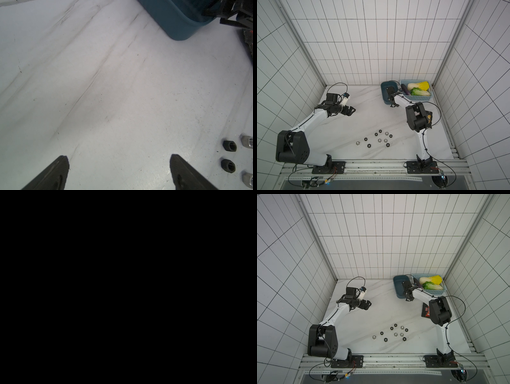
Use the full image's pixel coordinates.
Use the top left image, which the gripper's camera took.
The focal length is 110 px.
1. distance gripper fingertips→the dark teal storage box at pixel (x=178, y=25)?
30.5 centimetres
